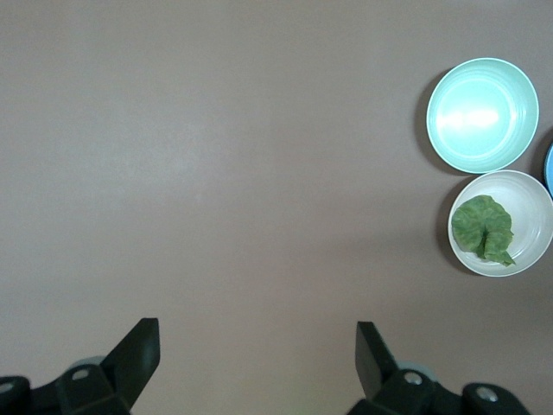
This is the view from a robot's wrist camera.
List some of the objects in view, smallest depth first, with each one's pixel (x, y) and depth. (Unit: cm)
mint green bowl: [482, 115], 60.2 cm
green lettuce leaf: [480, 226], 61.1 cm
white bowl: [530, 204], 61.4 cm

